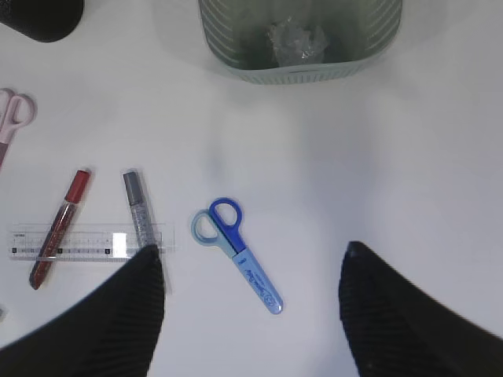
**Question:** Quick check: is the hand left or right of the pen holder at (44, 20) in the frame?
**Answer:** right

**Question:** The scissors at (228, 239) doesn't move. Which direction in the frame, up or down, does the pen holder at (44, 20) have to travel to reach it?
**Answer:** down

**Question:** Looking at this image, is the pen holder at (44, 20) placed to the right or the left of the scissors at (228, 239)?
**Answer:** left

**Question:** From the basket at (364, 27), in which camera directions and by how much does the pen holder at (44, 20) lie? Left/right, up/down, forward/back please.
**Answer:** 30.3cm to the left / 1.0cm up / 0.9cm forward

